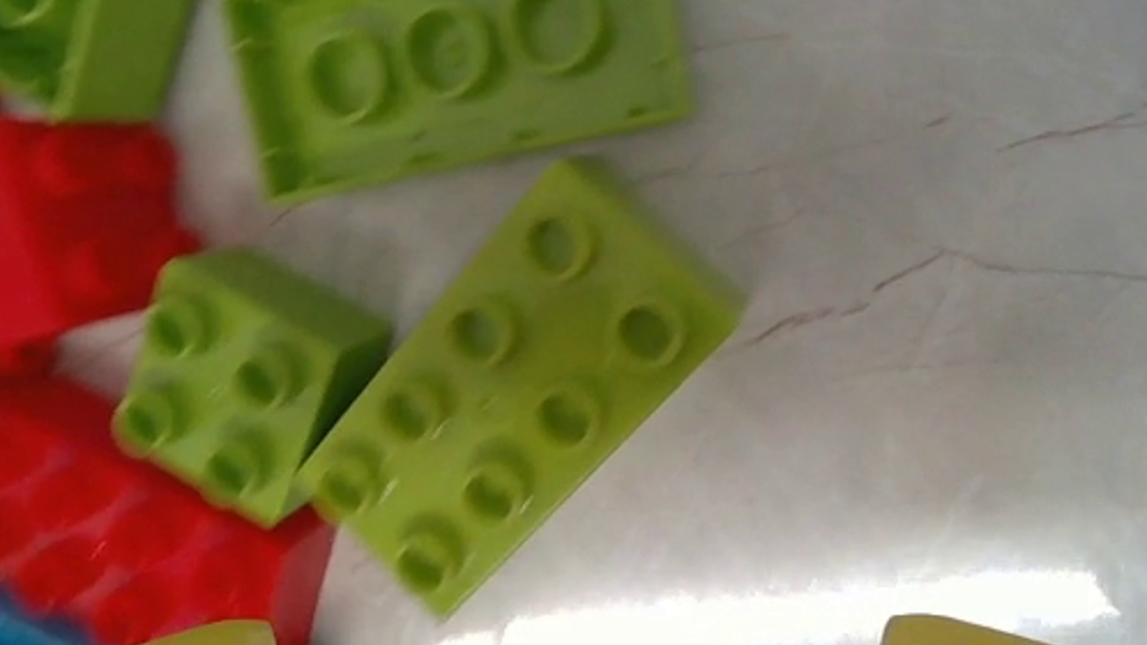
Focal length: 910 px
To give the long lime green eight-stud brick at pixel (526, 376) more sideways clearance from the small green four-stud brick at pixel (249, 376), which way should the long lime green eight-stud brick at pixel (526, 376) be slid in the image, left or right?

right

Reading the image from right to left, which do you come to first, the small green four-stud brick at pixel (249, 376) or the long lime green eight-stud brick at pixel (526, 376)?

the long lime green eight-stud brick

